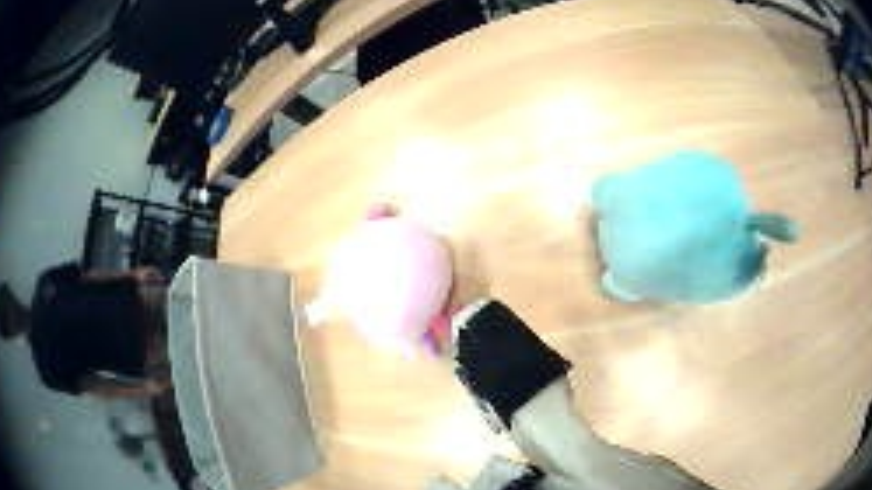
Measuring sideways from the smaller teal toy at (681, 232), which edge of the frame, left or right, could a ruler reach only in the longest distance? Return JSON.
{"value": "left"}

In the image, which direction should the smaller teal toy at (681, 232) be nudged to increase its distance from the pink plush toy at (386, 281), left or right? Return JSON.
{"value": "right"}

